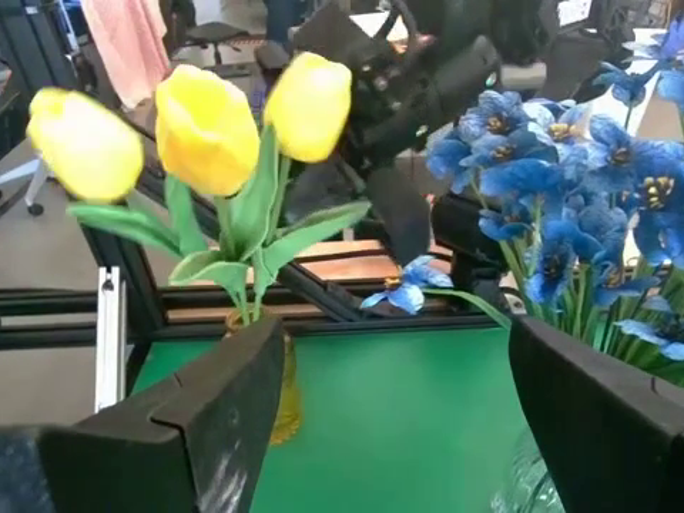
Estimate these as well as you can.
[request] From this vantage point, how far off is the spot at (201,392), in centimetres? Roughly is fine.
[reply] 7 cm or so.
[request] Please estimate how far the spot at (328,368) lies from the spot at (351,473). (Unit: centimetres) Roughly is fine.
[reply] I get 11 cm.
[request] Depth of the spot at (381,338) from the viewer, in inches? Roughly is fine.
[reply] Somewhere near 20 in.
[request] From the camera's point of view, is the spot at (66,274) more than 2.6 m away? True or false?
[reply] false
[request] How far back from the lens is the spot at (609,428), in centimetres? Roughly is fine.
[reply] That's 7 cm.
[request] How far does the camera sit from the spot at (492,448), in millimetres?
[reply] Maybe 390 mm.
